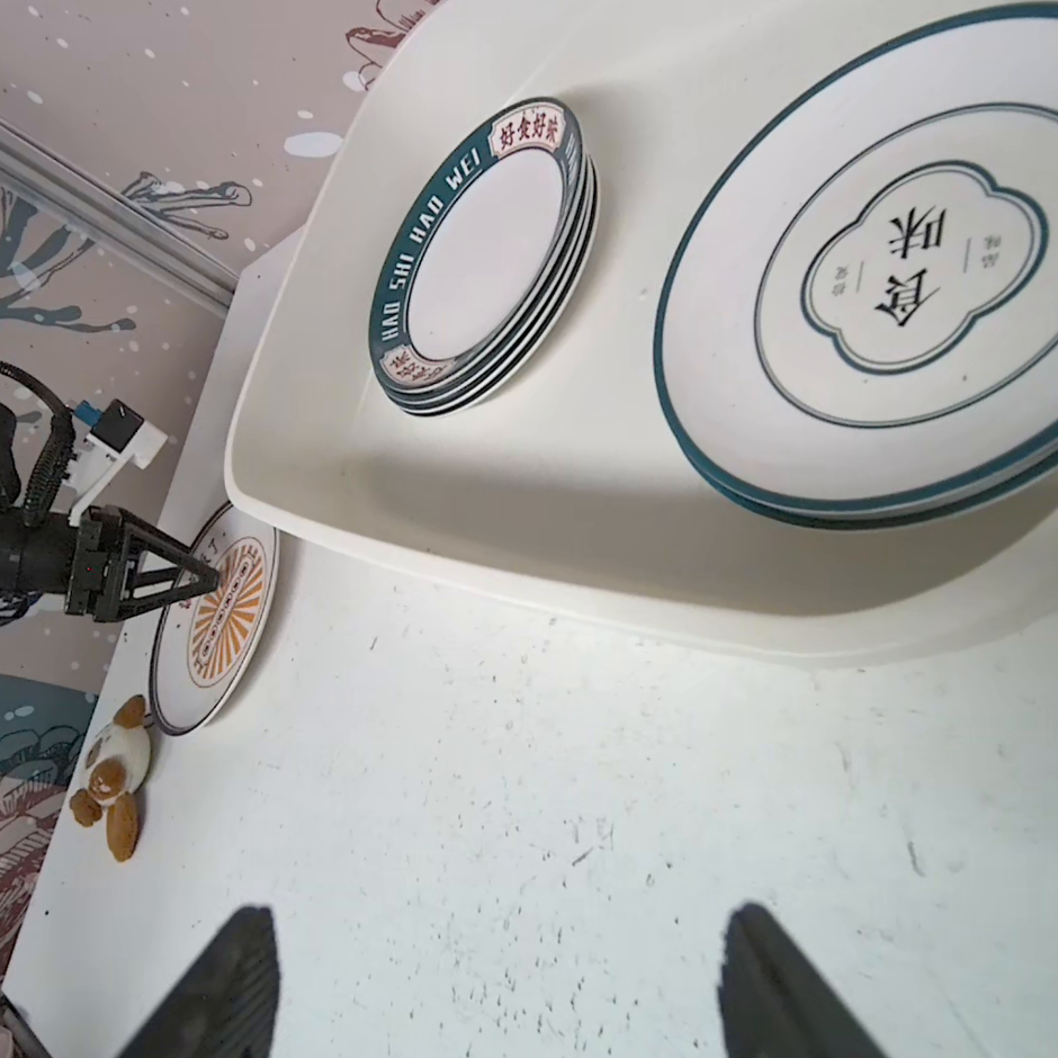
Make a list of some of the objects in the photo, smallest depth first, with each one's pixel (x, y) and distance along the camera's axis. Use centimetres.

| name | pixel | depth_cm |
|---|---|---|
| small white plate | [523, 344] | 40.0 |
| small white plate | [477, 244] | 46.7 |
| brown plush toy | [116, 764] | 56.1 |

